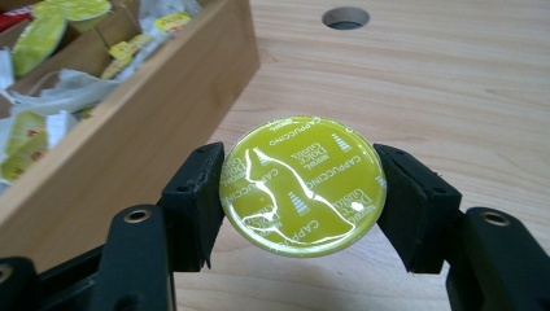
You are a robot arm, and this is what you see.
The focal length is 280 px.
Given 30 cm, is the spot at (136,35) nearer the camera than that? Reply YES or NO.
YES.
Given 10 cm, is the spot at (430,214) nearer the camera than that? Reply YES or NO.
YES.
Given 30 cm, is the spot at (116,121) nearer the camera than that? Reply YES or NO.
YES.
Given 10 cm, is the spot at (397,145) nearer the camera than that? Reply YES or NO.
NO.
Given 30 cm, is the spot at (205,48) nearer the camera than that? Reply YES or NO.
YES.
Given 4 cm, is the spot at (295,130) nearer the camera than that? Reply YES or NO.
NO.
